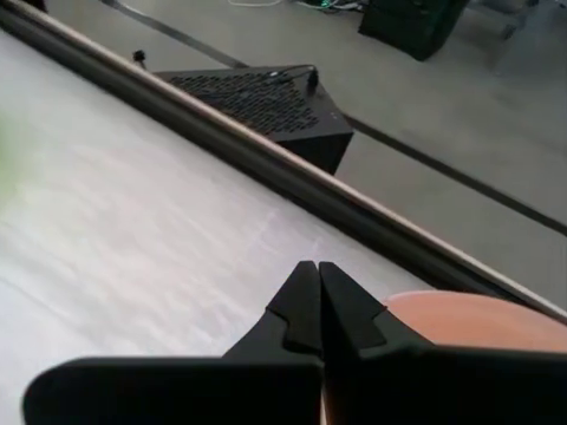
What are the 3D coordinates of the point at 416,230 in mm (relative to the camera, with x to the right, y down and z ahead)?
(90, 13, 264)

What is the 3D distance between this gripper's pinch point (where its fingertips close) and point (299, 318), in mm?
39

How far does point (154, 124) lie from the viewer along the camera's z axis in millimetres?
304

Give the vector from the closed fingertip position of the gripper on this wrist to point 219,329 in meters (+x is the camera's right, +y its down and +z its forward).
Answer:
(-0.042, 0.046, 0.101)

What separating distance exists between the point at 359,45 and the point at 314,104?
5.652 feet

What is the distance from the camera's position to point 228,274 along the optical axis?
0.767 feet

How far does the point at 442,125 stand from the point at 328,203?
73.46 inches

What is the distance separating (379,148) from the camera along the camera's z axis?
169.3 cm

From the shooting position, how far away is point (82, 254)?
8.74 inches

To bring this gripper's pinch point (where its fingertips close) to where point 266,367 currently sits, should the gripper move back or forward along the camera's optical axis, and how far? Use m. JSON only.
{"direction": "back", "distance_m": 0.075}

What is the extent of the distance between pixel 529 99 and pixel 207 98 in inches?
90.80

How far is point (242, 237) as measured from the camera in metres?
0.25

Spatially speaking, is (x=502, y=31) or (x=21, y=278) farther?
(x=502, y=31)

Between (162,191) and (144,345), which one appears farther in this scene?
(162,191)

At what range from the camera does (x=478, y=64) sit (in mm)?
2494

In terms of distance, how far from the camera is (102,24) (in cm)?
180.9

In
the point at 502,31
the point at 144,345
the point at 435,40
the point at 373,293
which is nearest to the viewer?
the point at 144,345

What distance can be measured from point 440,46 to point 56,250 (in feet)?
8.59

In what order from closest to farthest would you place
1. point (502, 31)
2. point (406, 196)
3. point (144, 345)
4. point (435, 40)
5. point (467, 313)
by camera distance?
point (467, 313)
point (144, 345)
point (406, 196)
point (435, 40)
point (502, 31)

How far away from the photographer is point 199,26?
6.605 feet

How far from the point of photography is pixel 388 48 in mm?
2352

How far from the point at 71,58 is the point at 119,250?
20.0cm

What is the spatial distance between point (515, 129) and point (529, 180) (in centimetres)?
40.6

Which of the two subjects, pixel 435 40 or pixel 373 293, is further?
pixel 435 40

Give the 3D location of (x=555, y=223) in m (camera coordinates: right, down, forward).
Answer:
(1.135, 0.047, 1.624)

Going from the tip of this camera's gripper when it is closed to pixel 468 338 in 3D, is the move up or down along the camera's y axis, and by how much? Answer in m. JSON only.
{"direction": "down", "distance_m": 0.027}

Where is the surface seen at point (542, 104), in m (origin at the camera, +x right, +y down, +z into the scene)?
(1.545, -0.645, 2.321)
